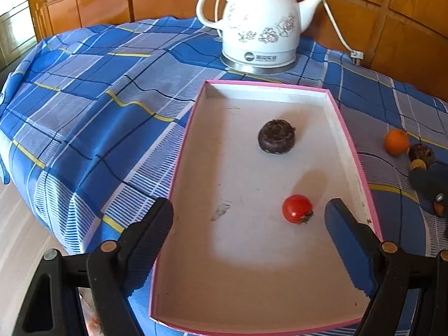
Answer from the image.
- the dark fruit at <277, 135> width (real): 4.3 centimetres
